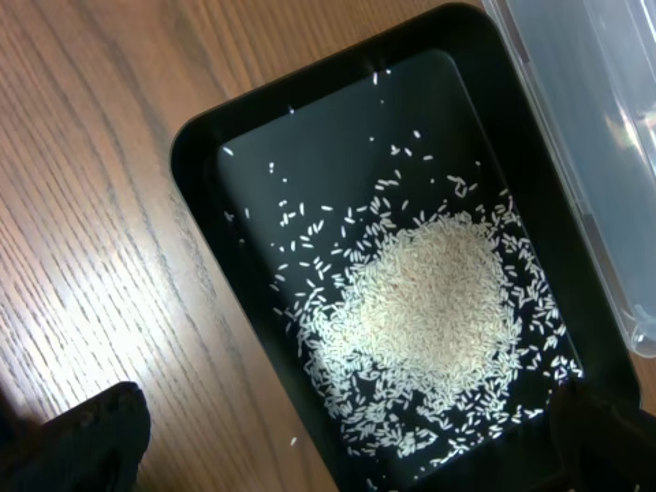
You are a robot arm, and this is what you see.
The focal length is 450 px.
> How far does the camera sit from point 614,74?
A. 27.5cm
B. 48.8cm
A. 27.5cm
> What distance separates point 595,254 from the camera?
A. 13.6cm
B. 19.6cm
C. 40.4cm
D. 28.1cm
D. 28.1cm
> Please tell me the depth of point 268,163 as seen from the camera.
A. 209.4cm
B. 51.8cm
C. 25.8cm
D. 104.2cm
C. 25.8cm
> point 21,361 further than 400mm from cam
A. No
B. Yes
A. No
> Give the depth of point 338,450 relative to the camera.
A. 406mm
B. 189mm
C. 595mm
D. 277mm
D. 277mm
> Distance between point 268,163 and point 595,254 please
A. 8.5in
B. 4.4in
A. 8.5in
